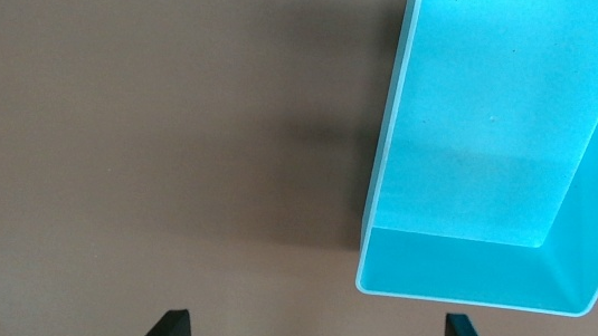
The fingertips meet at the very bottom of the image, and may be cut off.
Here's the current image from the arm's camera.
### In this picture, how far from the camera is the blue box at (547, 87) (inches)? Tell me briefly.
Somewhere near 16.8 in.

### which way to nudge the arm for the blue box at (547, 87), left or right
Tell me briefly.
Right, I think.

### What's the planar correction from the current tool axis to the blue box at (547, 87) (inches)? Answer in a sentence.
You'd move 8.2 in right and 4.2 in up.

